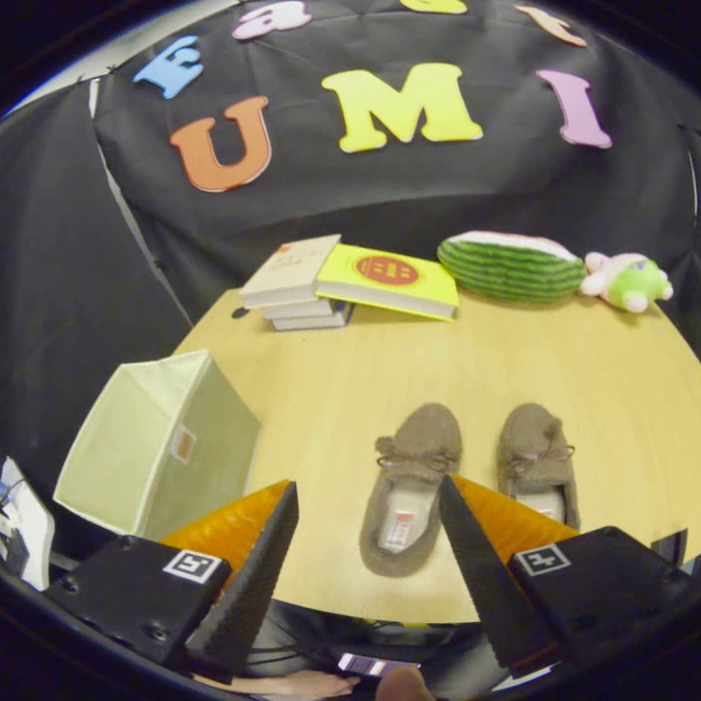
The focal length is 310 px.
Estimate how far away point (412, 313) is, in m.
0.634
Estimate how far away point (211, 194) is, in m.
0.729
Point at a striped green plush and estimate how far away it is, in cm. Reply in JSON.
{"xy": [511, 269], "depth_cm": 52.6}
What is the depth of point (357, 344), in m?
0.598
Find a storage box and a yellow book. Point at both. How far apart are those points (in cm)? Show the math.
Storage box: at (161, 456), depth ≈ 25.4 cm
Yellow book: at (377, 278), depth ≈ 58.6 cm
Offset in the image plane ≈ 36.7 cm
Depth offset = 58.6 − 25.4 = 33.2 cm
Total distance = √(offset in the image plane² + depth offset²) = √(36.7² + 33.2²) = 49.5 cm
